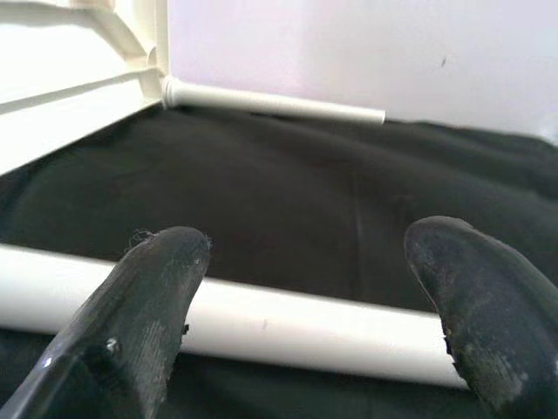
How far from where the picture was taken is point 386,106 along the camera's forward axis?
1.965 feet

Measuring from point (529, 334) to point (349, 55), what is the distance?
57.2 cm

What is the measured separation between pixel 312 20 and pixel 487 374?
575 mm

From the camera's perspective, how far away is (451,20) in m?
0.54

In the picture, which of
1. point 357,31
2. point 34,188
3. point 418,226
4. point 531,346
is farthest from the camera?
point 357,31

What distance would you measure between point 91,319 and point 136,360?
0.01m

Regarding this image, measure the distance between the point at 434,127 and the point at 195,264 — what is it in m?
0.60

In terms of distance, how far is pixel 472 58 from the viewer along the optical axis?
0.56m

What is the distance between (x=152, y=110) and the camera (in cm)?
53.8

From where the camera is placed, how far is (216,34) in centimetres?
56.0

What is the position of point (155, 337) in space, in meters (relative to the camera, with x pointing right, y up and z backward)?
(-0.024, -0.025, -0.067)

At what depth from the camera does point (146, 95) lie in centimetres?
54.5

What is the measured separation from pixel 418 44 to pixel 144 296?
61.4 centimetres

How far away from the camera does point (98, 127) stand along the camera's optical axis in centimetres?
40.4

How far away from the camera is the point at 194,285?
0.09m

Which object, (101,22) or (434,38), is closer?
(101,22)

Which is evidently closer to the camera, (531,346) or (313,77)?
(531,346)

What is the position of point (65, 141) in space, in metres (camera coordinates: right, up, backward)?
(-0.211, 0.062, -0.348)

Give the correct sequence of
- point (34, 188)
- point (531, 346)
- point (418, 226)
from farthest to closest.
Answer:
1. point (34, 188)
2. point (418, 226)
3. point (531, 346)

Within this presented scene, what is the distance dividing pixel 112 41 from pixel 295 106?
287 millimetres

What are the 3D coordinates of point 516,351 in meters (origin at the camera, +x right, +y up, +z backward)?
(0.041, -0.026, -0.061)

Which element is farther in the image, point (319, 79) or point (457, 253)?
point (319, 79)

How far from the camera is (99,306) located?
0.06 metres
